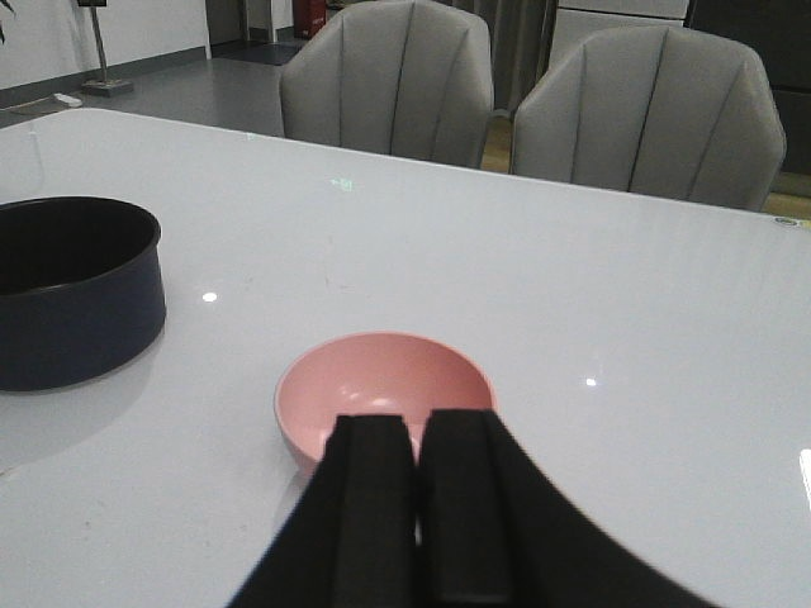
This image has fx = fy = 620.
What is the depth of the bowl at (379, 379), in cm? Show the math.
Physical size ≈ 13.6 cm
Opposite edges: (276, 414), (487, 378)
Apparent size = sqrt((487 - 276)^2 + (414 - 378)^2) = 214 px
Distance = focal length * physical size / apparent size = 620 * 13.6 / 214 = 39.4 cm
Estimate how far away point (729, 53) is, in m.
1.159
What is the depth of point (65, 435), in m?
0.419
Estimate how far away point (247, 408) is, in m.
0.449
